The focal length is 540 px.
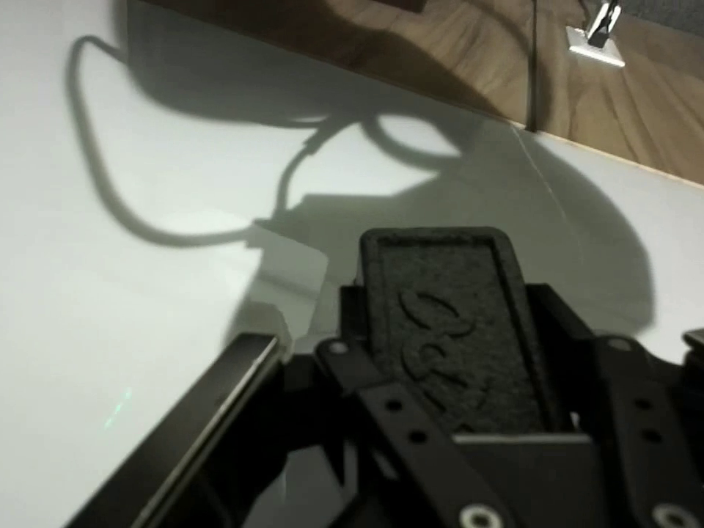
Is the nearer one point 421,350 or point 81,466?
point 421,350

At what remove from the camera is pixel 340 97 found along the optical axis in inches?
18.69

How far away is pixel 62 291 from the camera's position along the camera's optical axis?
0.25 metres

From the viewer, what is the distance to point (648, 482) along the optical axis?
7.5 cm

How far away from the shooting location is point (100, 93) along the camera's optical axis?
380mm

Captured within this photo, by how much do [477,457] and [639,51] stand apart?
1.00 m

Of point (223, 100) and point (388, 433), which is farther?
point (223, 100)

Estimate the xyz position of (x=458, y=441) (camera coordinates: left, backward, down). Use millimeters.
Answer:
(-19, -95, 31)

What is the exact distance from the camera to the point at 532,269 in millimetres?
356

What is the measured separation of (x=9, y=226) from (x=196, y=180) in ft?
0.35

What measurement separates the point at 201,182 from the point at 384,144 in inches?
6.24

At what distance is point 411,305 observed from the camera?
0.15 m

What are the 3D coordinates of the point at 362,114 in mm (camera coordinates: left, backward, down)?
(-9, -459, -128)

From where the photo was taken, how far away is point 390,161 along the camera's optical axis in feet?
1.35

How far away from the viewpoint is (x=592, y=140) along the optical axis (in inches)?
20.80

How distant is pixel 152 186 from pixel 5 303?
111mm

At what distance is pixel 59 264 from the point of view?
257mm

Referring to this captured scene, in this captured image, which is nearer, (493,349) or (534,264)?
(493,349)

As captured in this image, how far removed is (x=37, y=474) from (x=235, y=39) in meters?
0.45

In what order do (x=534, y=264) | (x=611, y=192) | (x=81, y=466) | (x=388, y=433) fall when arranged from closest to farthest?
(x=388, y=433)
(x=81, y=466)
(x=534, y=264)
(x=611, y=192)

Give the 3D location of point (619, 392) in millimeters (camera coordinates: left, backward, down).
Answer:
(-49, -99, 24)

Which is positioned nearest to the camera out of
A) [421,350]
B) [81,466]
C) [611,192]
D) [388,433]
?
[388,433]

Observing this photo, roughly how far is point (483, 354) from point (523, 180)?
1.088 feet
